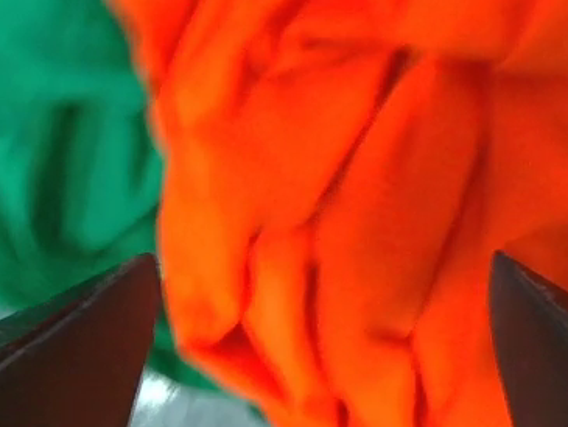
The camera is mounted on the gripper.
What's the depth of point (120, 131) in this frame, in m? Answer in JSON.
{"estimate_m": 0.189}
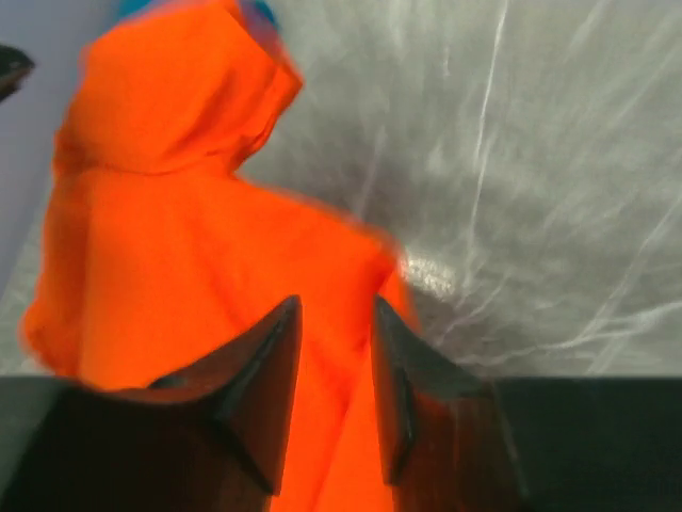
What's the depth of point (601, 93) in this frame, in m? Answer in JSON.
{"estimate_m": 0.366}
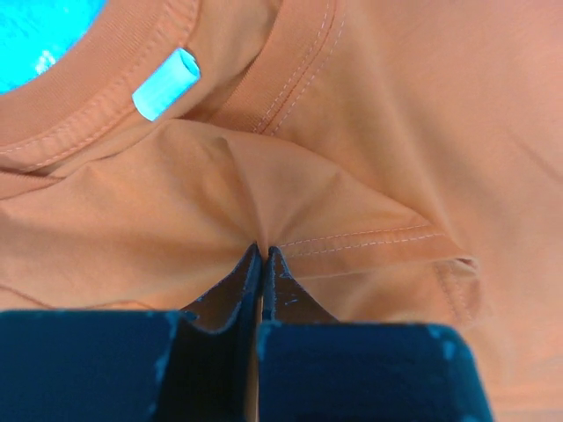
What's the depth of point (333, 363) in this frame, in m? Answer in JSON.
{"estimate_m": 0.031}
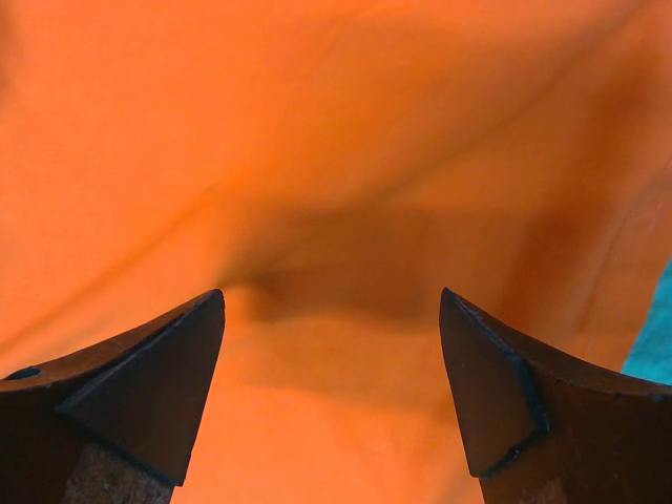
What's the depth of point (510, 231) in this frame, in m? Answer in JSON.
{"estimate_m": 0.156}
